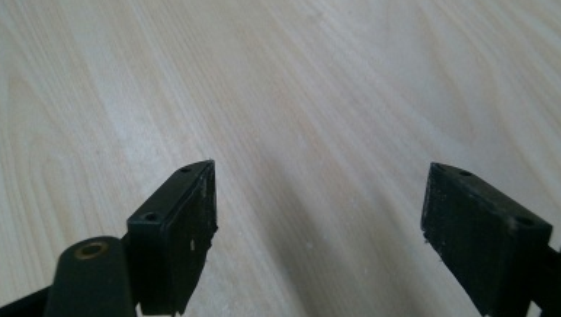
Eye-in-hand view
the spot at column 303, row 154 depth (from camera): 13.6 cm
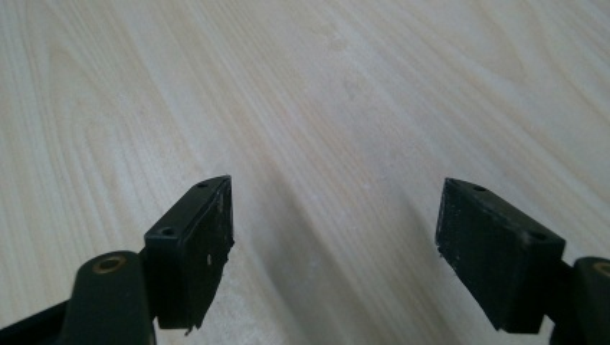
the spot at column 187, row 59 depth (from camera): 14.8 cm
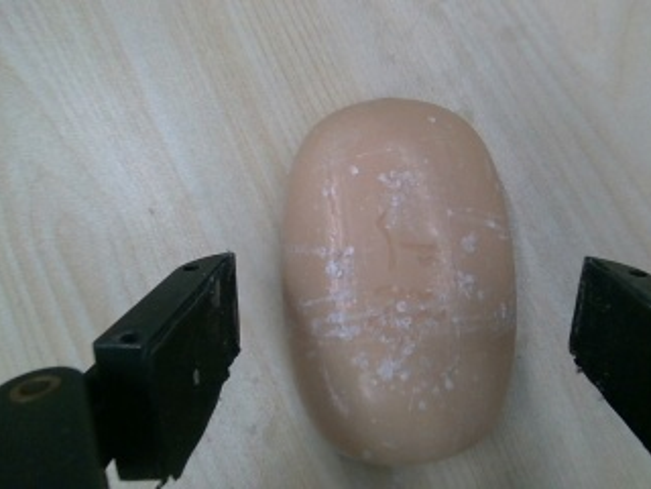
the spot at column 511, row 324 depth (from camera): 10.4 cm
